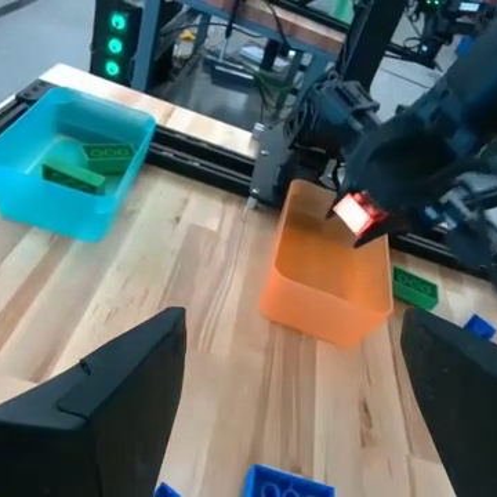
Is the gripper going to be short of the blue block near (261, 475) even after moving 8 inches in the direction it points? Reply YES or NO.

NO.

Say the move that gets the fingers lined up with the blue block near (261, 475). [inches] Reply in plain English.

The planar move that aligns the end effector with the blue block near (261, 475) is 0.5 inches left and 8.1 inches down.

